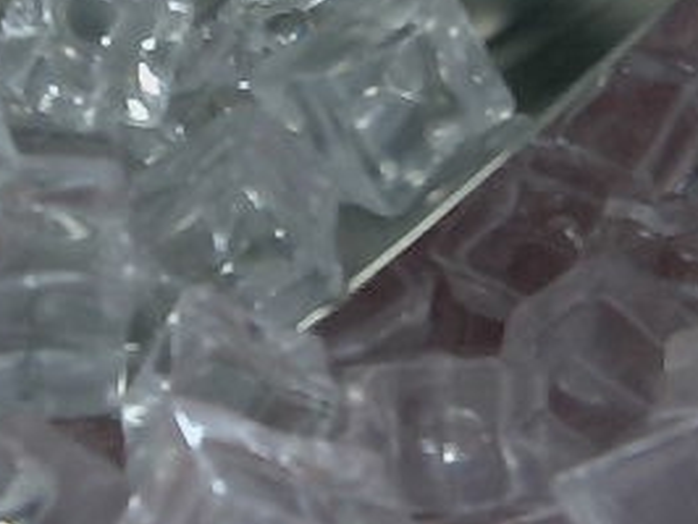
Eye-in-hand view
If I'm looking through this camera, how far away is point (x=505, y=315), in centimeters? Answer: ~18.3 cm
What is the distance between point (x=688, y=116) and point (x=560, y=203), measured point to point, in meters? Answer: ~0.025 m
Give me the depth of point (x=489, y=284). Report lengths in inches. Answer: ~7.2 in
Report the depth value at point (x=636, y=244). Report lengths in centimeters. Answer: ~18.5 cm
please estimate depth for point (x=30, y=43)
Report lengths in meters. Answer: ~0.165 m
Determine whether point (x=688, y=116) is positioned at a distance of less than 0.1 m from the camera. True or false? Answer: false
